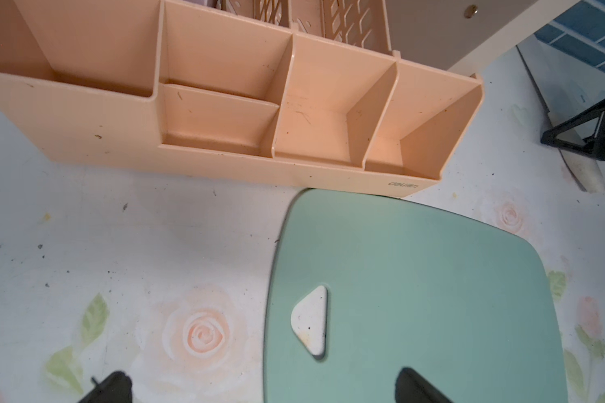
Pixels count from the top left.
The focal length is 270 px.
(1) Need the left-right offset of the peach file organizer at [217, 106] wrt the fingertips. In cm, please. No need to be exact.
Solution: left: 3 cm
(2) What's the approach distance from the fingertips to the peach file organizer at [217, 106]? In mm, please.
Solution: 139 mm
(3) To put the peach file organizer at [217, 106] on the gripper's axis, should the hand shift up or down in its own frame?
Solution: up
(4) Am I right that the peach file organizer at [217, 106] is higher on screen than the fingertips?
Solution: yes
